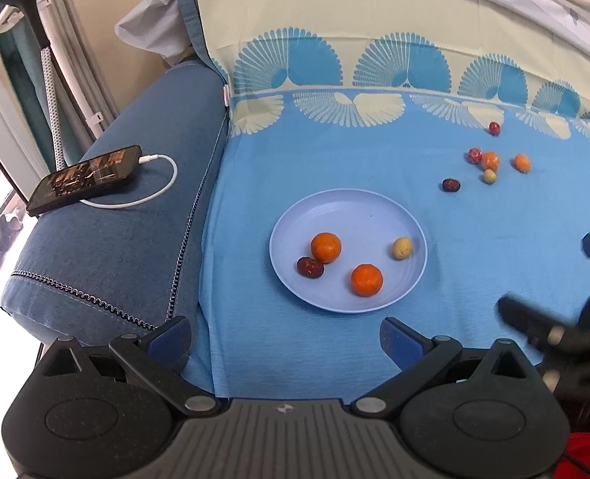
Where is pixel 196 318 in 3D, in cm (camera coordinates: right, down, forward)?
(-11.5, 9.2, 31.7)

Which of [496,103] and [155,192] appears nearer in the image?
[155,192]

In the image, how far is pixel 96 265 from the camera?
22.4cm

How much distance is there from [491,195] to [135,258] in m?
0.532

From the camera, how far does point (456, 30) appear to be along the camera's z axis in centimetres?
51.4

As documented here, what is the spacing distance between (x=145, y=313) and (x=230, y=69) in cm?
59.4

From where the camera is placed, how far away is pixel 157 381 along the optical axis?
6.4 centimetres

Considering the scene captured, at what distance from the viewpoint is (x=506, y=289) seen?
0.304 m

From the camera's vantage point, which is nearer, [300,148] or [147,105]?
[147,105]

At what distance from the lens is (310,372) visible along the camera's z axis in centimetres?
28.0

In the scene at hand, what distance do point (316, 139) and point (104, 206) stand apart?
42.6 cm

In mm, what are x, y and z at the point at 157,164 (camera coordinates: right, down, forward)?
(-170, -95, 325)

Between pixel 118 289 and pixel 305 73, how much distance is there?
0.627 meters

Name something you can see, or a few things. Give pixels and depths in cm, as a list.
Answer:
- plate [374,206]: 40.7 cm
- blue sheet [296,152]: 53.9 cm

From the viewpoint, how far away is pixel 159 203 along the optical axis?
12.29 inches

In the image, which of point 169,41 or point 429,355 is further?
point 169,41

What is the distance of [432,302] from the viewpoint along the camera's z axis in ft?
1.017

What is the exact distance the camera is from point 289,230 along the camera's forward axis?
39.3 cm
